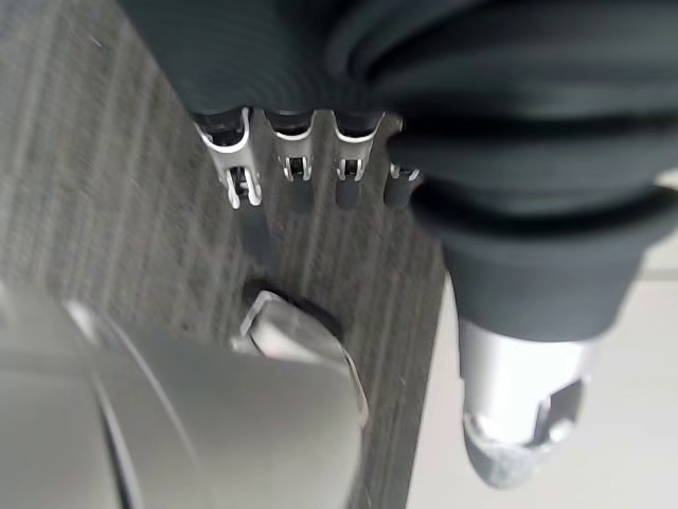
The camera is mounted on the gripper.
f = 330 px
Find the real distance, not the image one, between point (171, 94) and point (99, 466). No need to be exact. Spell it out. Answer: Six hundred fourteen millimetres
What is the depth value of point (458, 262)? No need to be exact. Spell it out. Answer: Sixty-nine millimetres
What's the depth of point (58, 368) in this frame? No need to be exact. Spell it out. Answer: Seventy-one millimetres
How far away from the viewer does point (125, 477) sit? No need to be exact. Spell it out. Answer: Sixty-eight millimetres
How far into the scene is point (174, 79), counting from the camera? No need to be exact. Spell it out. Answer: Seventy-nine millimetres
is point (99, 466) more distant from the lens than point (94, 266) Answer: No
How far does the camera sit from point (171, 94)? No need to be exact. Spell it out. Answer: Five hundred thirty-one millimetres
